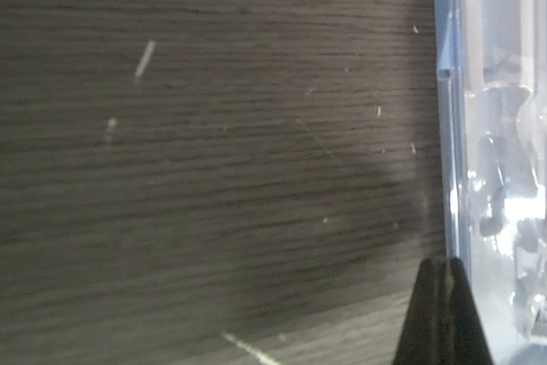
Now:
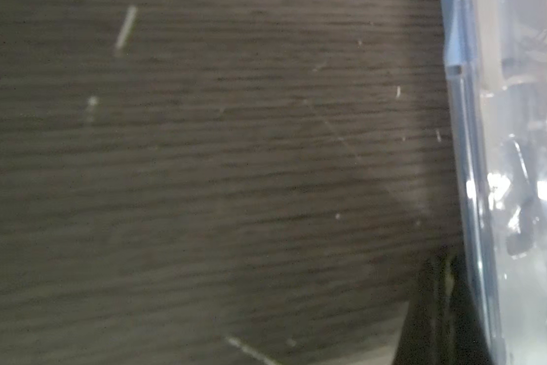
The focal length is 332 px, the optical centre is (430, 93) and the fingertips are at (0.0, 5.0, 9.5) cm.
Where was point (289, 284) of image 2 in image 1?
[281, 283]
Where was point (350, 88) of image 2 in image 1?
[337, 108]
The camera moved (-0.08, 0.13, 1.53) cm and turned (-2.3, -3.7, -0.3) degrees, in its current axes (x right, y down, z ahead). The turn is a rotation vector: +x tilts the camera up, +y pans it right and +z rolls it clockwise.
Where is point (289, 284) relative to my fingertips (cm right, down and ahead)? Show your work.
Match in image 1: (281, 283)
Lens distortion: small
With the camera's turn undone = (281, 283) rotated by (2.3, 3.7, 0.3) degrees = (308, 260)
Shift in y = 260 - 284 = -24 px
Pixels from centre = 260 - 93 = 167 px
Depth = (focal length * move down - pixels from centre * move ahead) / shift = (332 * 0.13 - 167 * 1.53) / (-24) = (43.16 - 255.51) / (-24) = -212.35 / (-24) = 8.8 cm
Right of the camera ~ -3.8 cm
Down from the camera ~ 4.8 cm
Offset = (right, down, depth) - fingertips = (-3.8, 4.8, 8.8) - (0.0, 5.0, 9.5) = (-3.8, -0.2, -0.7) cm
If I closed now, would that point be between the fingertips? maybe
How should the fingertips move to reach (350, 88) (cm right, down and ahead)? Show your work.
Match in image 1: (337, 108)
Lens distortion: small
With the camera's turn undone = (337, 108) rotated by (2.3, 3.7, 0.3) degrees = (360, 94)
Shift in x = 360 - 350 = 10 px
Pixels from centre = 360 - 430 = -70 px
Depth = (focal length * move right - pixels from centre * move ahead) / shift = (332 * (-0.08) - (-70) * 1.53) / 10 = (-26.56 - (-107.1)) / 10 = 80.54 / 10 = 8.1 cm
Right of the camera = (x - centre x) * depth / focal length = (350 - 430) * 8.1 / 332 = -2.0 cm
Down from the camera = (y - centre y) * depth / focal length = (88 - 93) * 8.1 / 332 = -0.1 cm
Offset = (right, down, depth) - fingertips = (-2.0, -0.1, 8.1) - (0.0, 5.0, 9.5) = (-2.0, -5.1, -1.4) cm
If I closed now, would that point be between the fingertips? no
